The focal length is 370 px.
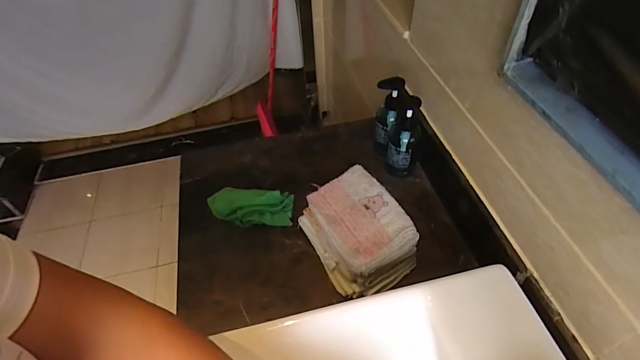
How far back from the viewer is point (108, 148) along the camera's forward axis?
71.89 inches

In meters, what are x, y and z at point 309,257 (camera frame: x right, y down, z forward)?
(-0.018, 0.137, 0.648)

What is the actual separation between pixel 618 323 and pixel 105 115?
1.575 metres

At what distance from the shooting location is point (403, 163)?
28.13 inches

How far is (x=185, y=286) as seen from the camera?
613 millimetres

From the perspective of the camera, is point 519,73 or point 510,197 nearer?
point 519,73

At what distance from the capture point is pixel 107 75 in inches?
54.23

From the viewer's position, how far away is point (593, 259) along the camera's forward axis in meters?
0.409

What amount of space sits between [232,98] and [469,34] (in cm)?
144.5

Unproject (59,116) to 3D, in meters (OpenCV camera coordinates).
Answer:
(-0.975, -0.238, 1.375)

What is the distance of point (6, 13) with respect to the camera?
1.200 meters

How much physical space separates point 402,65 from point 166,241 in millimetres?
1196

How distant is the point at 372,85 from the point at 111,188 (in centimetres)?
126.6

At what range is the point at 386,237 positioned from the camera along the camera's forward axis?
555 millimetres

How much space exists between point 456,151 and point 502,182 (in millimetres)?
134

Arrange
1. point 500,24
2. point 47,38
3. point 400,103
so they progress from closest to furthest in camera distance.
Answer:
point 500,24 → point 400,103 → point 47,38

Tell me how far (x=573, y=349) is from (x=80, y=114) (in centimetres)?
159.4

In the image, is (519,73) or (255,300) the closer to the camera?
(519,73)

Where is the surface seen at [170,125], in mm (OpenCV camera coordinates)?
(-750, -273, 1842)

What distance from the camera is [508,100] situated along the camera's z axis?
0.495 metres

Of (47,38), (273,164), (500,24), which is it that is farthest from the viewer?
(47,38)

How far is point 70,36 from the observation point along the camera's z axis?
1.260 metres

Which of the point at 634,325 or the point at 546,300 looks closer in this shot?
the point at 634,325
